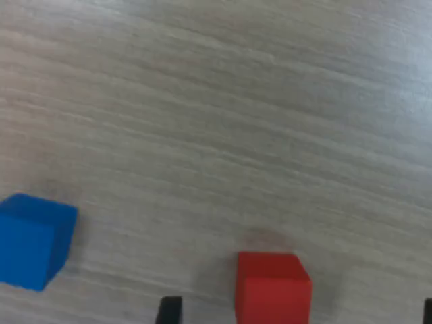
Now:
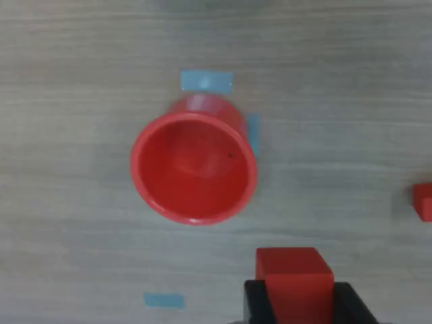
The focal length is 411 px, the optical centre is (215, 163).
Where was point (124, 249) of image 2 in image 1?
out of view
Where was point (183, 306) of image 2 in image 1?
out of view
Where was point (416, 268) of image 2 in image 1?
out of view
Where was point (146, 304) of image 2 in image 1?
out of view
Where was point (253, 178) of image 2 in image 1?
out of view
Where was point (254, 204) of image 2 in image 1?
out of view
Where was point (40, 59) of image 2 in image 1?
out of view
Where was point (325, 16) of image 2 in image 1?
out of view
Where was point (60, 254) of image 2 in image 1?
out of view
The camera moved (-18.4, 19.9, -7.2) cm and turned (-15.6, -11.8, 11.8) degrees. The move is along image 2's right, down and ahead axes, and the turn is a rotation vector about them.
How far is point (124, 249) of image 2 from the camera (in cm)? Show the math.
Same point in image 1: out of view, so can't triangulate
Depth by eye ≈ 44.0 cm
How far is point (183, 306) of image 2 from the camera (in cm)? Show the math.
Same point in image 1: out of view, so can't triangulate
Depth by eye ≈ 46.9 cm
